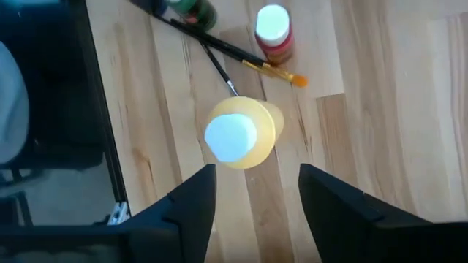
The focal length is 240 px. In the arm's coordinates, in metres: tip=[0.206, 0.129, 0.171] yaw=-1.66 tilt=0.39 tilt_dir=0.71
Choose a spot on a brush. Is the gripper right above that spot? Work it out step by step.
Brush: at (241, 55)
Where the gripper would land: (292, 134)
Gap right in the image ≈ -0.061 m
Gap up in the image ≈ 0.096 m
Image right, in the arm's axes = (cos(yaw), sin(yaw)) = (cos(-1.66), sin(-1.66)) = (-0.089, -0.996)
Image up, in the arm's axes = (-sin(yaw), cos(yaw)) = (0.996, -0.089)
Move = gap right × image right + gap up × image up = -0.061 × (-0.089, -0.996) + 0.096 × (0.996, -0.089) = (0.101, 0.052) m
New position = tip + move = (0.206, 0.129) + (0.101, 0.052) = (0.307, 0.181) m
Distance to move = √(0.101² + 0.052²) = 0.114 m
Lined up (within 0.02 m)? 0.114 ≥ 0.02, so no
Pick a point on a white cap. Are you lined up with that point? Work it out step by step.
White cap: at (241, 135)
Where the gripper would land: (292, 134)
Gap right in the image ≈ -0.015 m
Gap up in the image ≈ 0.015 m
Image right, in the arm's axes = (cos(yaw), sin(yaw)) = (cos(-1.66), sin(-1.66)) = (-0.089, -0.996)
Image up, in the arm's axes = (-sin(yaw), cos(yaw)) = (0.996, -0.089)
Move = gap right × image right + gap up × image up = -0.015 × (-0.089, -0.996) + 0.015 × (0.996, -0.089) = (0.016, 0.014) m
New position = tip + move = (0.206, 0.129) + (0.016, 0.014) = (0.222, 0.143) m
Distance to move = √(0.016² + 0.014²) = 0.021 m
Lined up (within 0.02 m)? 0.021 ≥ 0.02, so no
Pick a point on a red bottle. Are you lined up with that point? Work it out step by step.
Red bottle: at (274, 33)
Where the gripper would land: (292, 134)
Gap right in the image ≈ -0.008 m
Gap up in the image ≈ 0.089 m
Image right, in the arm's axes = (cos(yaw), sin(yaw)) = (cos(-1.66), sin(-1.66)) = (-0.089, -0.996)
Image up, in the arm's axes = (-sin(yaw), cos(yaw)) = (0.996, -0.089)
Move = gap right × image right + gap up × image up = -0.008 × (-0.089, -0.996) + 0.089 × (0.996, -0.089) = (0.089, 0.000) m
New position = tip + move = (0.206, 0.129) + (0.089, 0.000) = (0.295, 0.129) m
Distance to move = √(0.089² + 0.000²) = 0.089 m
Lined up (within 0.02 m)? 0.089 ≥ 0.02, so no
